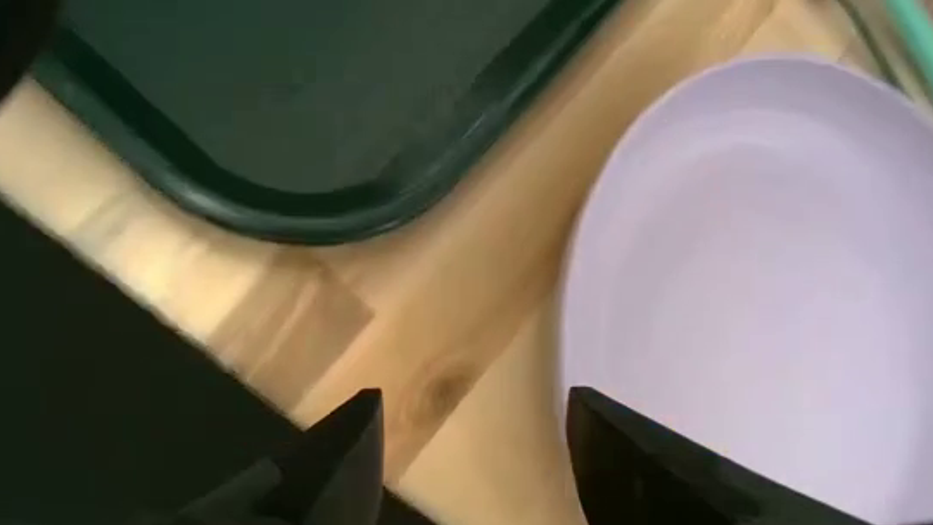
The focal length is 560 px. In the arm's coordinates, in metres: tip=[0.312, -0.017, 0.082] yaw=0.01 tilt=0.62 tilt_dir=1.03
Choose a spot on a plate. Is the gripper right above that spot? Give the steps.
Plate: at (755, 296)
Where the gripper would land: (372, 412)
Error right in the image ≈ 0.171 m
Error up in the image ≈ 0.049 m
Image right, in the arm's axes = (cos(yaw), sin(yaw)) = (cos(0.01), sin(0.01)) = (1.000, 0.010)
Image up, in the arm's axes = (-sin(yaw), cos(yaw)) = (-0.010, 1.000)
Move = error right × image right + error up × image up = 0.171 × (1.000, 0.010) + 0.049 × (-0.010, 1.000) = (0.171, 0.051) m
New position = tip + move = (0.312, -0.017) + (0.171, 0.051) = (0.483, 0.034) m
Length of the move = √(0.171² + 0.051²) = 0.178 m
Lined up (within 0.02 m)? 0.178 ≥ 0.02, so no
